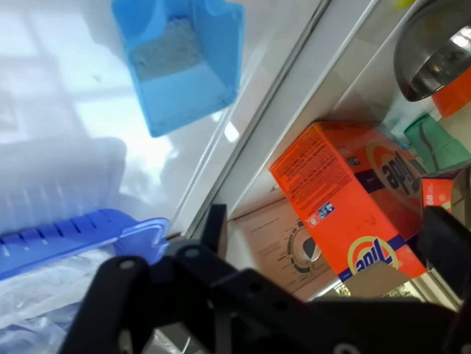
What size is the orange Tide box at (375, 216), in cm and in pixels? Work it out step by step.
True size ~ 21.2 cm
Edges: (315, 122), (414, 277)
Size in pixels = sqrt((414 - 315)**2 + (277 - 122)**2) = 184 px
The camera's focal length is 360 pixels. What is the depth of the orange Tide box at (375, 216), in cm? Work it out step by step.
Distance = focal length * true size / size in pixels = 360 * 21.2 / 184 = 41.5 cm
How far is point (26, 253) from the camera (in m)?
0.259
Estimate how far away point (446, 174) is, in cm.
37.6
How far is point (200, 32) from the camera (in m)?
0.228
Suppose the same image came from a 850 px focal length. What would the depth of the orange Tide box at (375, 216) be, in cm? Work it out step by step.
Distance = focal length * true size / size in pixels = 850 * 21.2 / 184 = 97.9 cm
